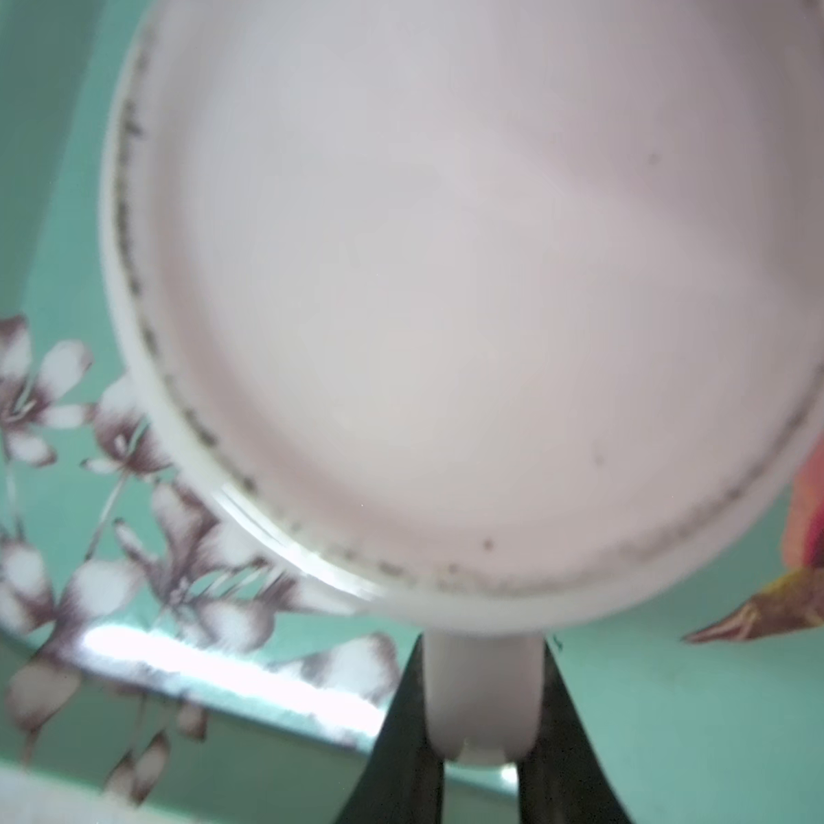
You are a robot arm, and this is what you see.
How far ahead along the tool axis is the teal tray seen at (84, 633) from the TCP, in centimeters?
2.3 cm
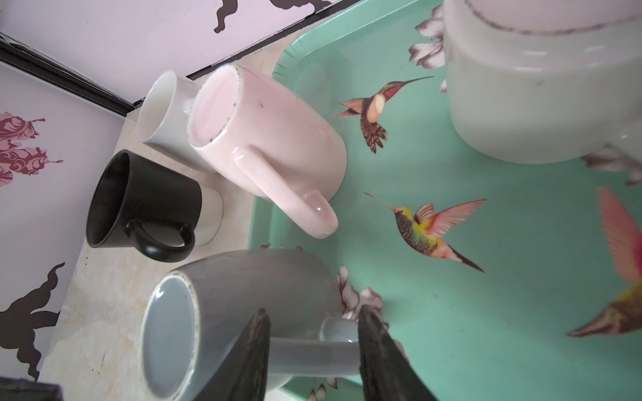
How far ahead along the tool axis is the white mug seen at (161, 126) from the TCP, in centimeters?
16.5 cm
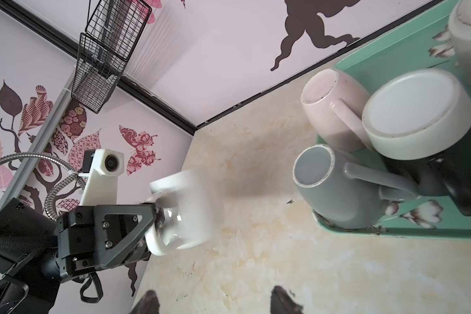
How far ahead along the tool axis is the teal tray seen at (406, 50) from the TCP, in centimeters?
30.2 cm
